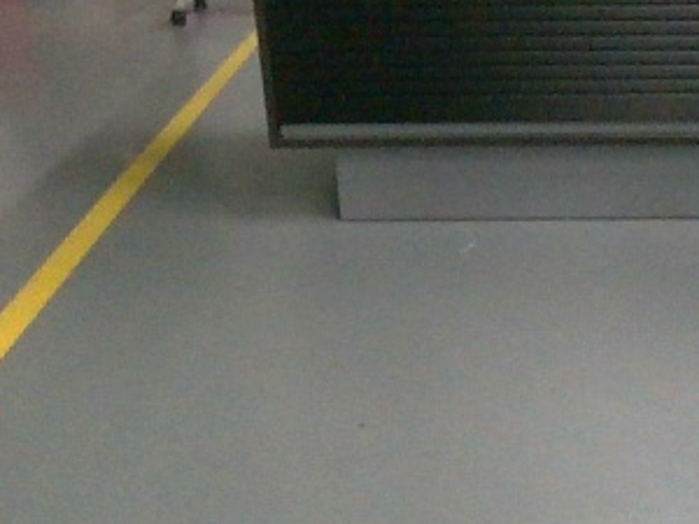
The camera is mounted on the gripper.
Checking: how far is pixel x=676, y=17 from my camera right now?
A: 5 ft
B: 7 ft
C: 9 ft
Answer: A: 5 ft
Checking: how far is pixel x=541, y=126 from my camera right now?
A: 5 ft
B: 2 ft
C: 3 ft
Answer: A: 5 ft
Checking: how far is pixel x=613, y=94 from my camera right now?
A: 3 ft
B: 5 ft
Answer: B: 5 ft
